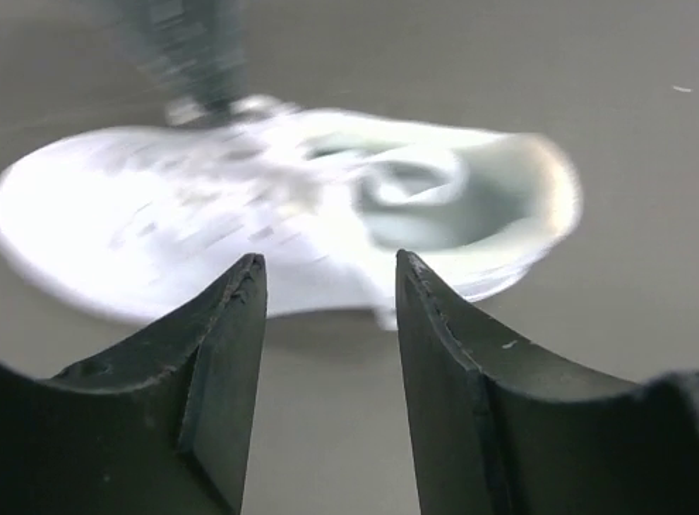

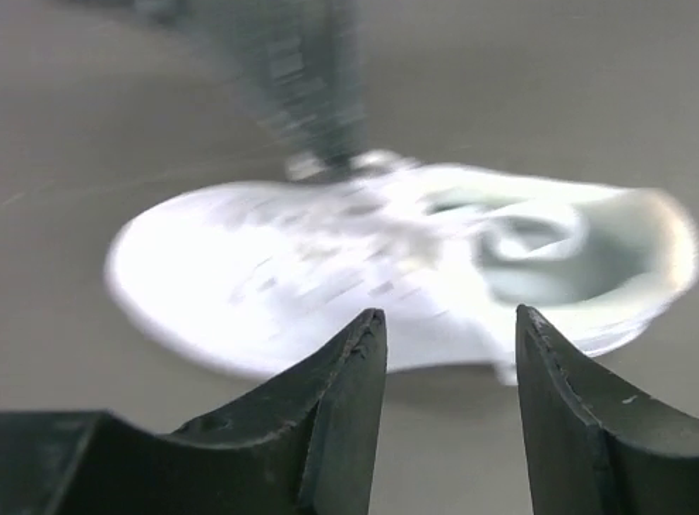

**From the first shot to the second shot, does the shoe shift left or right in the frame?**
right

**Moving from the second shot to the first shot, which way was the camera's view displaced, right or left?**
right

